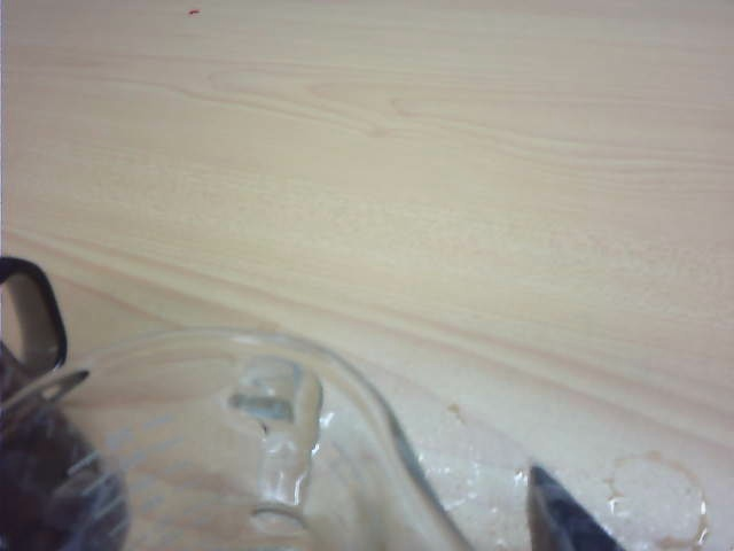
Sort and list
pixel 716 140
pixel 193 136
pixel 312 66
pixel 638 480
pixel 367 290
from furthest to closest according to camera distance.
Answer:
1. pixel 312 66
2. pixel 193 136
3. pixel 716 140
4. pixel 367 290
5. pixel 638 480

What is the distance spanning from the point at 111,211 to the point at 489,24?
0.268 m

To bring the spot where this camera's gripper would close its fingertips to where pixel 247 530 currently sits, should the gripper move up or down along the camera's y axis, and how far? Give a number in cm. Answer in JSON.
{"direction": "down", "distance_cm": 2.2}

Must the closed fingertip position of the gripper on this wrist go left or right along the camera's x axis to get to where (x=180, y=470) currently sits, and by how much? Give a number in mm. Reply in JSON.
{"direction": "left", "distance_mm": 39}

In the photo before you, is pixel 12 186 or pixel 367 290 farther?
pixel 12 186

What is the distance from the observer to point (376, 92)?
284 mm

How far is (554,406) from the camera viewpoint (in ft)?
0.454

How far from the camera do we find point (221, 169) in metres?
0.235

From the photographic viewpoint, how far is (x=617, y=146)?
0.755 ft

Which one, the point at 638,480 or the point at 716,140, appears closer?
the point at 638,480

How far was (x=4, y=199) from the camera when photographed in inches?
8.93

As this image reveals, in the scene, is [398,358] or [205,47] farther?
[205,47]

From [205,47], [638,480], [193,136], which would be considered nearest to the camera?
[638,480]

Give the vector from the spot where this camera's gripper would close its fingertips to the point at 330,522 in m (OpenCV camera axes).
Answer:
(-0.001, 0.020, 0.024)

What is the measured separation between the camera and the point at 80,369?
6.10 inches

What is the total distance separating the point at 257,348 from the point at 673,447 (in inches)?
4.49

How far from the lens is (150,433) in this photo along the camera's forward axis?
13.8cm

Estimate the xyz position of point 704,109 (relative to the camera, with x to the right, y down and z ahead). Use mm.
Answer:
(158, -78, 250)

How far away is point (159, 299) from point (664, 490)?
15.5 centimetres

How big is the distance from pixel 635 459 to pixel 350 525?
7.0 cm

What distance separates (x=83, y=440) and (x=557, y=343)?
133mm

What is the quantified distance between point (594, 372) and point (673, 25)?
0.290 m

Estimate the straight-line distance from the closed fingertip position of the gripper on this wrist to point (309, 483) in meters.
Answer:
0.034

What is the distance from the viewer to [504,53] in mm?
313

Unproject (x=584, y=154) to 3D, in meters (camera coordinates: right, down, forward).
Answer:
(0.091, -0.052, 0.227)

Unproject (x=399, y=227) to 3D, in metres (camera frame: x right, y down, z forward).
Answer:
(0.010, -0.017, 0.197)

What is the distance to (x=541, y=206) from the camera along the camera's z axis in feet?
0.662
